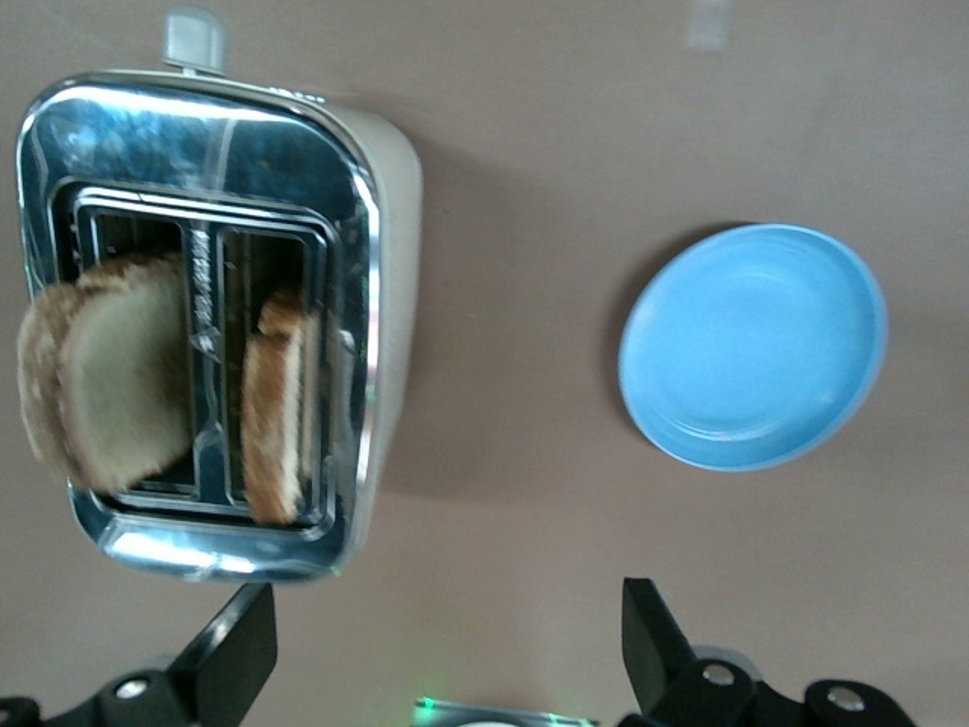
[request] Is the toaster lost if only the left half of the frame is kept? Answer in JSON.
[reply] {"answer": "no"}
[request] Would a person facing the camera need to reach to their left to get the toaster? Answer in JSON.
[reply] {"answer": "no"}
